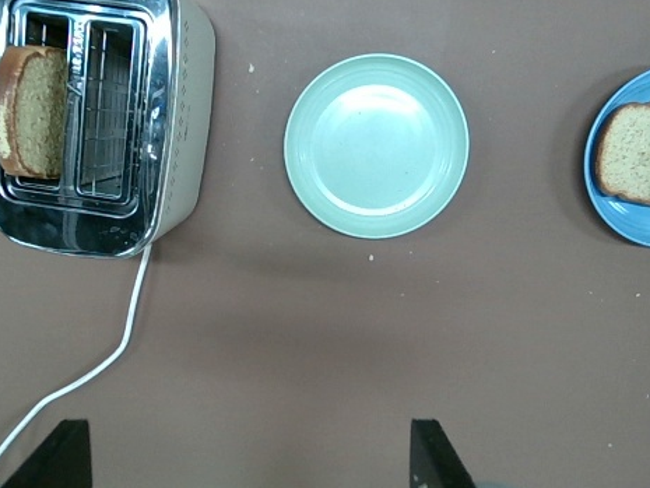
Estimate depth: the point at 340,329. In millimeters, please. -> ~656 mm.
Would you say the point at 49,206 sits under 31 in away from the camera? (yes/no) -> Yes.
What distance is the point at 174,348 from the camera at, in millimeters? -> ~657 mm.
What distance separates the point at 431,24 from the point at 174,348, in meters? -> ~0.478 m.
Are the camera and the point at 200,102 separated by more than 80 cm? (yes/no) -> No.
